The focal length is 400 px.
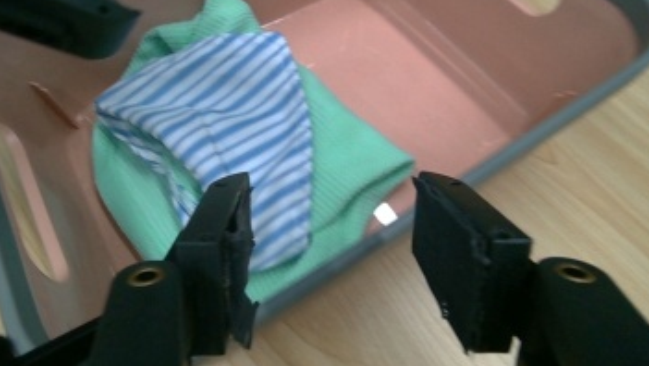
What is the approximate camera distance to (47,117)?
0.22m

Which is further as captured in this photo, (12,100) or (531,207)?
(531,207)

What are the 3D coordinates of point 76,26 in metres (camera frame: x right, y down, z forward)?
(-0.080, -0.051, 0.124)

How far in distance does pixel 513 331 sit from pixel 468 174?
0.07m

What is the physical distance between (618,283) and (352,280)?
0.14 meters

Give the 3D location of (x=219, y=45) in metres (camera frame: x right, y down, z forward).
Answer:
(-0.059, -0.077, 0.220)

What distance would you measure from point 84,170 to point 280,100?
0.403ft

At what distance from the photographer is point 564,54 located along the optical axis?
21.5 cm

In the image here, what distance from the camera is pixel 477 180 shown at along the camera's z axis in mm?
136

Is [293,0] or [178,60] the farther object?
[293,0]

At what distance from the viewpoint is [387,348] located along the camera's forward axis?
19.4cm

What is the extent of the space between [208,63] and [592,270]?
202 mm

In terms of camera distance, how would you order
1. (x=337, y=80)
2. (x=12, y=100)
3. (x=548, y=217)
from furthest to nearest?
(x=337, y=80) > (x=548, y=217) > (x=12, y=100)

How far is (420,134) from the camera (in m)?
0.24

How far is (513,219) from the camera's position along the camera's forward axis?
22.6 centimetres

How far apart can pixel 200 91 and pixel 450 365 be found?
187 millimetres

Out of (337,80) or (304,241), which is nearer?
(304,241)

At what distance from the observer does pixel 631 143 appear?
252 millimetres

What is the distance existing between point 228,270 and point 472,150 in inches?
7.83

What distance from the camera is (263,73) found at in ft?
0.71

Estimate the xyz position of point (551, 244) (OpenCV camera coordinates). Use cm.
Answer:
(12.0, 3.3, 22.1)

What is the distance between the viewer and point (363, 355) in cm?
19.2

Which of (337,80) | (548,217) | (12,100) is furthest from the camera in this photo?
(337,80)
